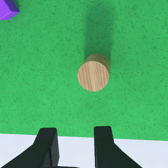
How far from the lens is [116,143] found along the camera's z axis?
0.360m

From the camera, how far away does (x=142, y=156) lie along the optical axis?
360mm

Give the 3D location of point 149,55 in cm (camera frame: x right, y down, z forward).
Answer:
(9.8, -4.3, 30.6)

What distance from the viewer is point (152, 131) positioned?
342 millimetres

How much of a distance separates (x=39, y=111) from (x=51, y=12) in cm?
16.6

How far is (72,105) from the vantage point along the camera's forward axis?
0.350 meters

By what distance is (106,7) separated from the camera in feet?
0.966

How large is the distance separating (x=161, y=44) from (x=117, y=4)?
86 mm

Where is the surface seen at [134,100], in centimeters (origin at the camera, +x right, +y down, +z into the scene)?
(8.1, 2.6, 33.1)

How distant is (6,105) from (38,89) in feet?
0.234

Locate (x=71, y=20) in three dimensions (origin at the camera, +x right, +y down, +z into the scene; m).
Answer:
(-0.019, -0.095, 0.308)

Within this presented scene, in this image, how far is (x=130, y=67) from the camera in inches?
12.43

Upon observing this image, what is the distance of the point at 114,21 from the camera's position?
0.981ft

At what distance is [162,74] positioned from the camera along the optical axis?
312mm

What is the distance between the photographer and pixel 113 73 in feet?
1.059
